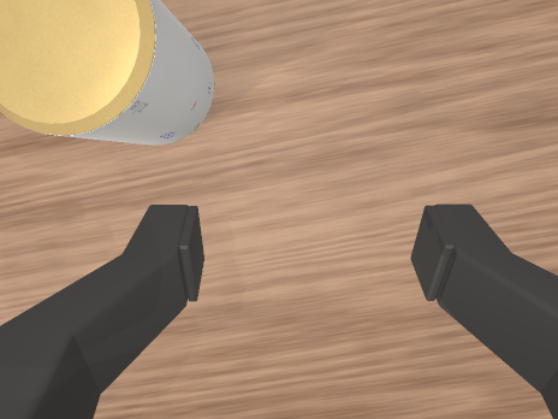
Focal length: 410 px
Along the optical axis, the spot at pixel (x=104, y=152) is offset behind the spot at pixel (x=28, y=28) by 0.12 meters.
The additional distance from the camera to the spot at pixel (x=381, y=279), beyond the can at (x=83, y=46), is 0.12 meters.
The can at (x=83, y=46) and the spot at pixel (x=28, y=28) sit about 0.02 meters from each other.
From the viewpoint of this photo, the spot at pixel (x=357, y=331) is 0.27 meters away.
